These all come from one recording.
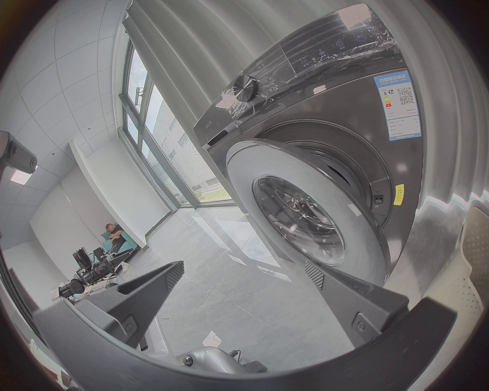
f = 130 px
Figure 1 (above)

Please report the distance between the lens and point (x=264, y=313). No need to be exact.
around 52 centimetres
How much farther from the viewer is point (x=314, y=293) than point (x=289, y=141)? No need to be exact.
around 21 centimetres
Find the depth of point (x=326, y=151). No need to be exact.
around 25 centimetres
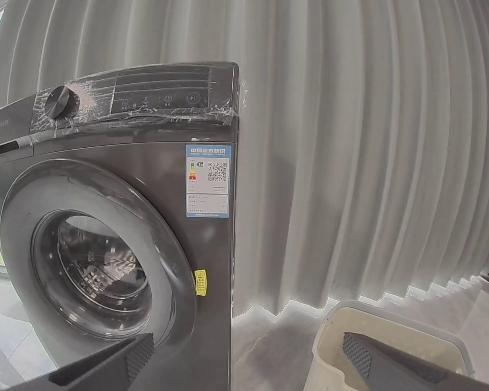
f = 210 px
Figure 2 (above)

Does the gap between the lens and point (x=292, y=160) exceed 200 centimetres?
no
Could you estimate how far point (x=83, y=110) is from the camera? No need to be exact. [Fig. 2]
around 27 centimetres
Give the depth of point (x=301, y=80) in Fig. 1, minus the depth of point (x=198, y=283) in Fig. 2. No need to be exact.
-17 centimetres
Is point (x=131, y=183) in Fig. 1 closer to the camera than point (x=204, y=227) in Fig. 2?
no
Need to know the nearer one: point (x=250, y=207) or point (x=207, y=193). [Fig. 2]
point (x=207, y=193)
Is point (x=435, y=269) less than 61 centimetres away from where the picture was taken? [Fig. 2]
no
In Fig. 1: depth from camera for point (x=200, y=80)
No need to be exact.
around 65 centimetres
